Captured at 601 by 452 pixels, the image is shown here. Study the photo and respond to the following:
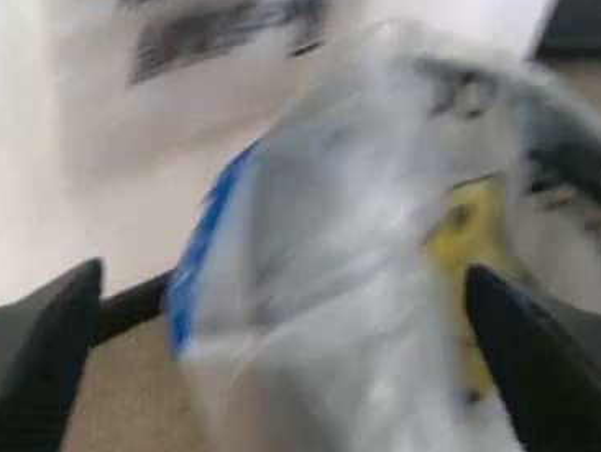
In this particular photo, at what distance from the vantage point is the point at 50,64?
0.379m

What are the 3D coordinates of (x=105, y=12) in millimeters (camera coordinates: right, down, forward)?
(-142, -116, 384)

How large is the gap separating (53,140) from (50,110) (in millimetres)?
50

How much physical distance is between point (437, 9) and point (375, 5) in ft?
0.341

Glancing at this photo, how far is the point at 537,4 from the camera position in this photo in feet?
2.525

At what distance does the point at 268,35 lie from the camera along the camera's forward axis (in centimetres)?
49.1

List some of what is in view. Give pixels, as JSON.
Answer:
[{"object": "bag", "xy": [375, 365]}]

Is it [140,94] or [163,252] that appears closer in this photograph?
[140,94]

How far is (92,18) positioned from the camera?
379 mm

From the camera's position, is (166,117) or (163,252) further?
(163,252)

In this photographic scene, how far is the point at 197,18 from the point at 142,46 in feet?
0.166

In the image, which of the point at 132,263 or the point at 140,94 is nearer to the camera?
the point at 140,94

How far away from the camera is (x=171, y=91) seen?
1.503ft

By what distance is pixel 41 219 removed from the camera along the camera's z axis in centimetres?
48.4

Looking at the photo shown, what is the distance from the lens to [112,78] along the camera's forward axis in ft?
1.362

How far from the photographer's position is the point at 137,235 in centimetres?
56.7

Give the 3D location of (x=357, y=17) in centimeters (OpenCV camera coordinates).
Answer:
(5.5, -15.6, 56.0)

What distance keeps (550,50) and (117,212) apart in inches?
34.84
